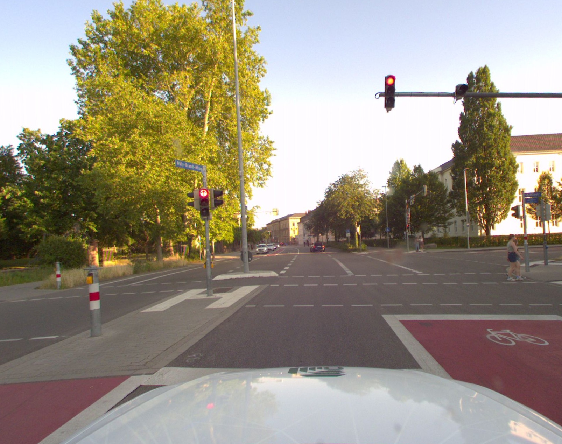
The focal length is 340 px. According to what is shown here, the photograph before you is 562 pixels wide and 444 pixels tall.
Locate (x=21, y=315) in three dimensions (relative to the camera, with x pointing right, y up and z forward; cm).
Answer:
(-675, -245, 950)

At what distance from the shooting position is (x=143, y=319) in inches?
297

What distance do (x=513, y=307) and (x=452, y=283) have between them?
407cm

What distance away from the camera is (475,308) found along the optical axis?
23.2 feet

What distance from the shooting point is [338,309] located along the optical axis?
7419mm

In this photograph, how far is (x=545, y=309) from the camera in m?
6.73

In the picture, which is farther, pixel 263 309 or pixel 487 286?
pixel 487 286

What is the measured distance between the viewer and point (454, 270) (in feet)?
50.2

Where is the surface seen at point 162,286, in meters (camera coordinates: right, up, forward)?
(-4.85, -2.68, 14.59)

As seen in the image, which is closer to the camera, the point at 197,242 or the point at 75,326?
the point at 75,326

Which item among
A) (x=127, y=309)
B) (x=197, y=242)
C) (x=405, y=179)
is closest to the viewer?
(x=127, y=309)

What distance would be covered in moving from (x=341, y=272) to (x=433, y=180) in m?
33.9

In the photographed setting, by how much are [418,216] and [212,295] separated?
39536mm

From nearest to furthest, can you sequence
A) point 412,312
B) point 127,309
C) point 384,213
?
point 412,312 → point 127,309 → point 384,213

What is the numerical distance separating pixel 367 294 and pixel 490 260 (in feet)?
52.6

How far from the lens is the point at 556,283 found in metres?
10.4

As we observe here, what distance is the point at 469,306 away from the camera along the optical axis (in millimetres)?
7224

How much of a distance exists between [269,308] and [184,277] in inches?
444

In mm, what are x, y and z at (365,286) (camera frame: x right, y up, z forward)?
(2867, -2128, 10982)

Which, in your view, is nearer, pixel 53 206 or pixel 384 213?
pixel 53 206

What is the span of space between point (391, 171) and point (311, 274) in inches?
1739

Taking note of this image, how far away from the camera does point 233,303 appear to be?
8.68 metres

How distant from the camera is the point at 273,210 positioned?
42.3 metres
